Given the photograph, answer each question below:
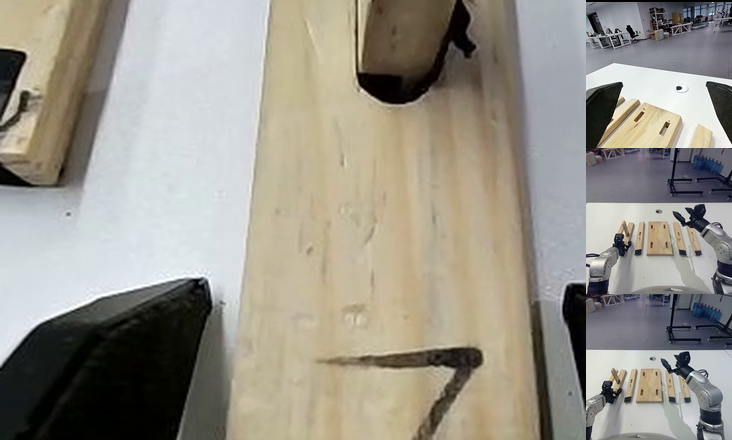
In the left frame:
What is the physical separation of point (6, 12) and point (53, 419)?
7.6 cm

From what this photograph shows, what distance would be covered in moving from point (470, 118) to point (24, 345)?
64 mm

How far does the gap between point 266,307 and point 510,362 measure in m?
0.03

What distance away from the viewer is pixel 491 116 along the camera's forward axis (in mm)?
87

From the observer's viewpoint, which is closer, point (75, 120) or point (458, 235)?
point (458, 235)

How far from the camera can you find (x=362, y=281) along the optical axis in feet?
0.26

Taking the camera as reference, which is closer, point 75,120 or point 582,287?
point 582,287

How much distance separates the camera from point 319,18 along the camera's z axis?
98 mm

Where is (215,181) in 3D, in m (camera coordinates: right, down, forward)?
(-0.013, -0.007, 0.111)

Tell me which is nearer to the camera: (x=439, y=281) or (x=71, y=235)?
(x=439, y=281)

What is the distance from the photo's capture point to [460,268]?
8.0cm

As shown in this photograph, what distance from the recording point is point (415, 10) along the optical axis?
0.07 metres

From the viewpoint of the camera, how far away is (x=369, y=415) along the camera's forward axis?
7.5cm

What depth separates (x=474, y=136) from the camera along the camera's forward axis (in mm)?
86

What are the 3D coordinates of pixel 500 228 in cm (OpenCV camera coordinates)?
(2.9, 0.1, 8.1)

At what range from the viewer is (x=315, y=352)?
7.9 cm

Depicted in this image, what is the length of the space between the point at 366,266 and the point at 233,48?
0.06 m

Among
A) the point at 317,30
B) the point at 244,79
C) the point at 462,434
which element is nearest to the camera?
the point at 462,434

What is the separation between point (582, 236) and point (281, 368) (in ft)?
0.19

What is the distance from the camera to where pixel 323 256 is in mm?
82

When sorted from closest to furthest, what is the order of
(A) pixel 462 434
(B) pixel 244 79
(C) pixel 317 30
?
(A) pixel 462 434 < (C) pixel 317 30 < (B) pixel 244 79

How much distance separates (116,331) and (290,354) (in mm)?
21

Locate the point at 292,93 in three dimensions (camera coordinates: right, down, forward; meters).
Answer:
(0.000, -0.019, 0.093)
